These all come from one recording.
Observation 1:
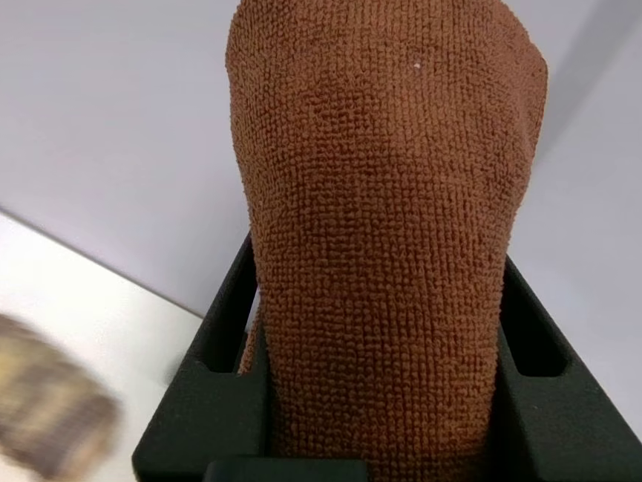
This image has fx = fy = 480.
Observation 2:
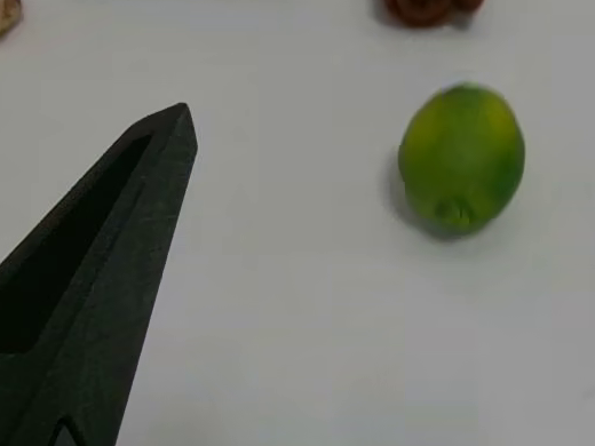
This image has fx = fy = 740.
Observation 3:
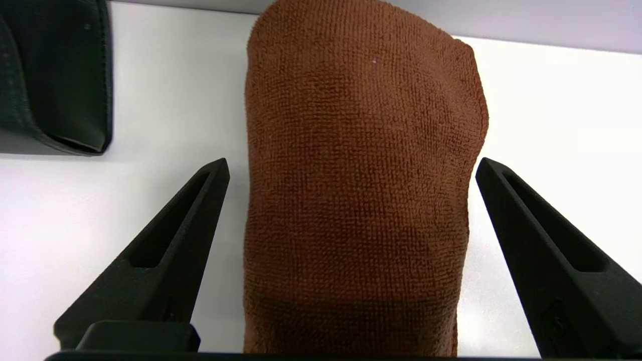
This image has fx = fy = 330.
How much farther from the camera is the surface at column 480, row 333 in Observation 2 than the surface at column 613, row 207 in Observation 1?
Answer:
150 mm
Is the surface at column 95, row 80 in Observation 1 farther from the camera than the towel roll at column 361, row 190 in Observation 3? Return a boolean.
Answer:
true
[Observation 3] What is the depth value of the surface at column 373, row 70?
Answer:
91 mm
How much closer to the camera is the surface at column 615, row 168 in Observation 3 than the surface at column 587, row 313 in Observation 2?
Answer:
191 mm
